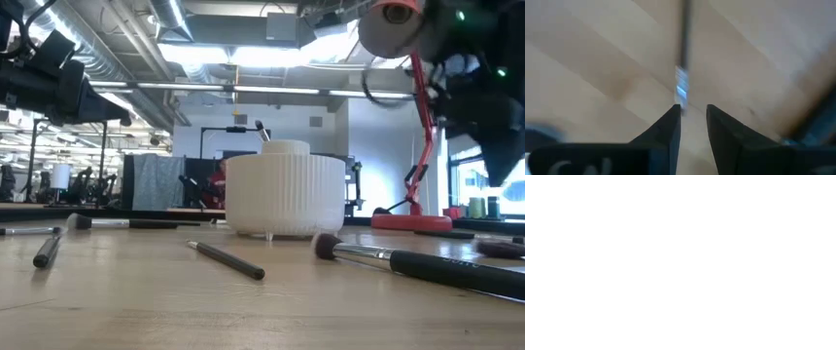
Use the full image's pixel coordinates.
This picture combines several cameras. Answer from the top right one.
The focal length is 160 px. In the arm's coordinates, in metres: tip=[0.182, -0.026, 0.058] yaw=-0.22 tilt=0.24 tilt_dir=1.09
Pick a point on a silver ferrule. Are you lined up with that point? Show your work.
Silver ferrule: pixel (680, 90)
Where the gripper would land: (683, 92)
Offset right in the image ≈ -0.004 m
Offset up in the image ≈ 0.003 m
Image right, in the arm's axes = (cos(yaw), sin(yaw)) = (cos(-0.22), sin(-0.22)) = (0.976, -0.218)
Image up, in the arm's axes = (-sin(yaw), cos(yaw)) = (0.218, 0.976)
Move = offset right * image right + offset up * image up = -0.004 * (0.976, -0.218) + 0.003 * (0.218, 0.976) = (-0.003, 0.004) m
Target = tip + move = (0.182, -0.026) + (-0.003, 0.004) = (0.179, -0.022) m
Length of the move = sqrt((-0.003)^2 + 0.004^2) = 0.005 m
Lined up (within 0.02 m)? 0.005 < 0.02, so yes
